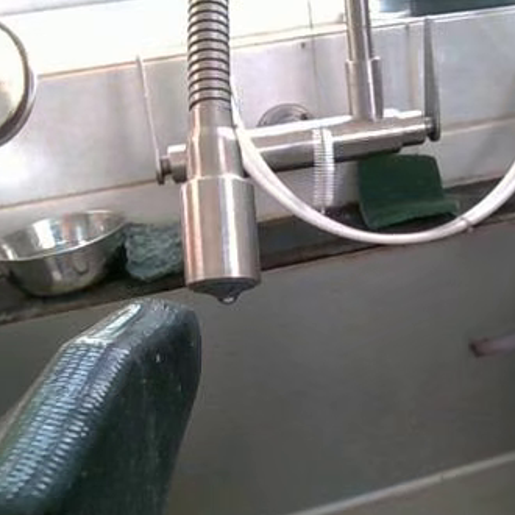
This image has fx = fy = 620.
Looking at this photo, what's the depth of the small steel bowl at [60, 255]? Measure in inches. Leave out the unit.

14.6

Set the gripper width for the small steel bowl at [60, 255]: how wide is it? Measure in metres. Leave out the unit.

0.072

